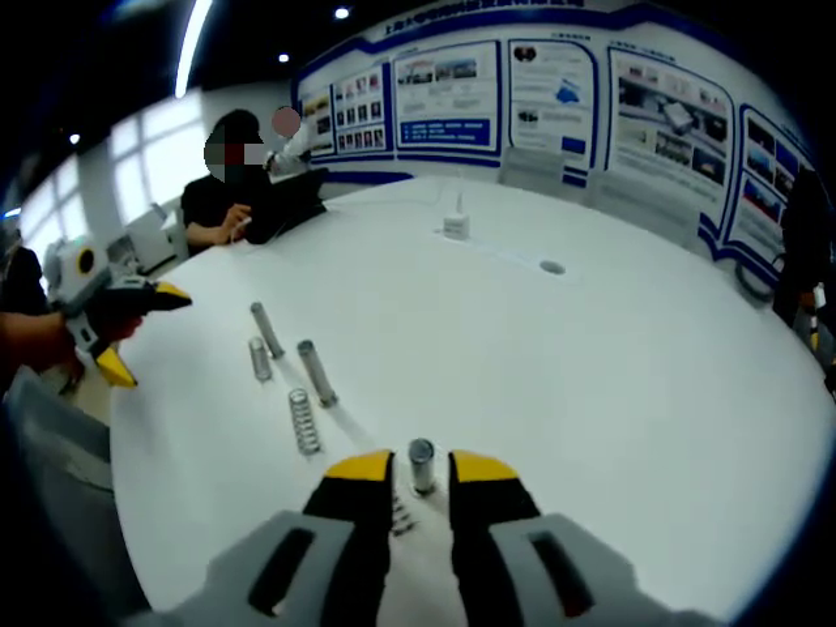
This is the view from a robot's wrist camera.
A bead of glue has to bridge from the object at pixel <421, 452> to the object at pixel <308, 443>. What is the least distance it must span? 7.0 cm.
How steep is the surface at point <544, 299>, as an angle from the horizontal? 0°.
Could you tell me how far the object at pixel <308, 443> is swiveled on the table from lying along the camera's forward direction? 24°.
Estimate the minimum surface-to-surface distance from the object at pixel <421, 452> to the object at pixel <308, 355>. 8.7 cm.
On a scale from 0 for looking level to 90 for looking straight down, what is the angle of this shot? 36°.
